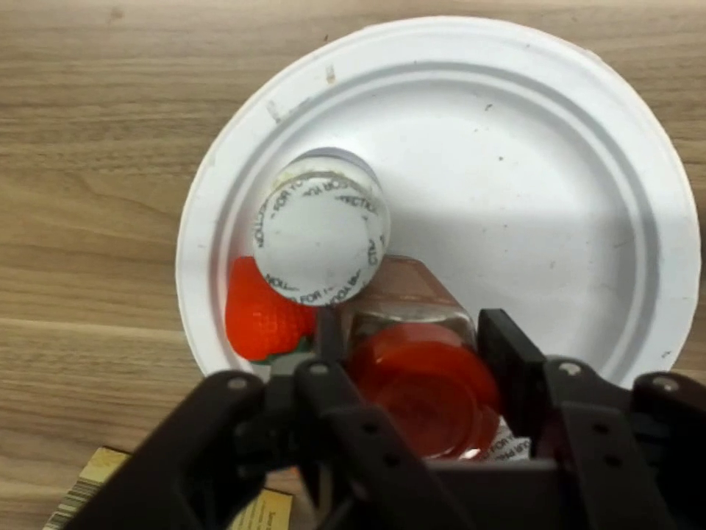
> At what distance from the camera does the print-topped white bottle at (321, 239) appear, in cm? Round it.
16 centimeters
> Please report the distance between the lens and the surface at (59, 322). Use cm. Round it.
26 centimeters
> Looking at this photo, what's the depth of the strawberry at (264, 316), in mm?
205 millimeters
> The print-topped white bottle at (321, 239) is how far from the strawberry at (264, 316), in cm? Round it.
6 centimeters
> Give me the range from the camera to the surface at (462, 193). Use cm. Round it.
24 centimeters
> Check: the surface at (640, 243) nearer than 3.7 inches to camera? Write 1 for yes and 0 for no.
0
